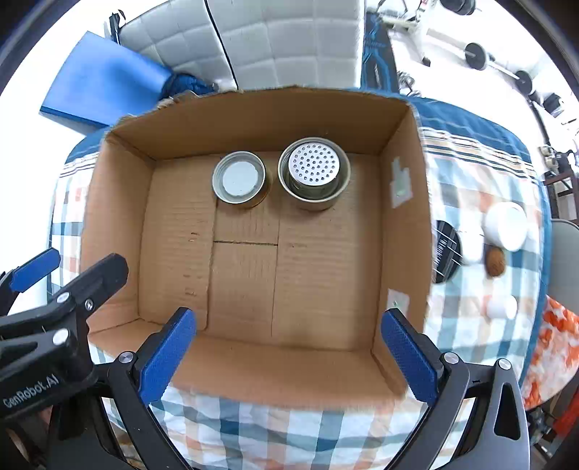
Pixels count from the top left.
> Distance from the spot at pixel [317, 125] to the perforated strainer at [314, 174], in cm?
5.9 cm
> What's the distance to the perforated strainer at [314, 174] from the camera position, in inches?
7.5 in
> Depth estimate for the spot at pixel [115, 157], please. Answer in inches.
7.9 in
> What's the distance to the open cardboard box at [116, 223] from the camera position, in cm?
21.8 cm
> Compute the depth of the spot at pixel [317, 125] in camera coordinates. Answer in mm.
200 mm
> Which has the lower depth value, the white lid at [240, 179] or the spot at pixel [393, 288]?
the spot at pixel [393, 288]
